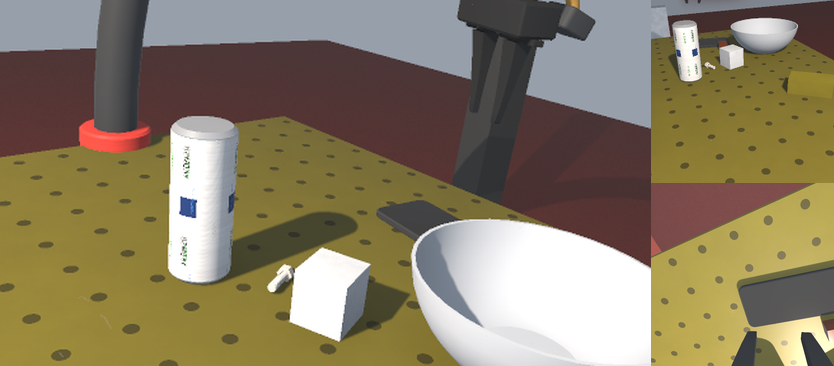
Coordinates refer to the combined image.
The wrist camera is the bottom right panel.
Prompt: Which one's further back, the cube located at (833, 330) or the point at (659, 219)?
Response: the point at (659, 219)

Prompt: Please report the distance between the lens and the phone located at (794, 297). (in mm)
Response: 223 mm

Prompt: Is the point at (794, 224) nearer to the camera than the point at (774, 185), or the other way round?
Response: the point at (794, 224)

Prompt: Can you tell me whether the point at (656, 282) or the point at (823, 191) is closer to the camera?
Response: the point at (823, 191)

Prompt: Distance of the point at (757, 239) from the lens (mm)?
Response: 211 mm

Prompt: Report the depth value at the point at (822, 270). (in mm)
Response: 203 mm

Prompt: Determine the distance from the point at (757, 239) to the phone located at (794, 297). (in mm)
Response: 103 mm

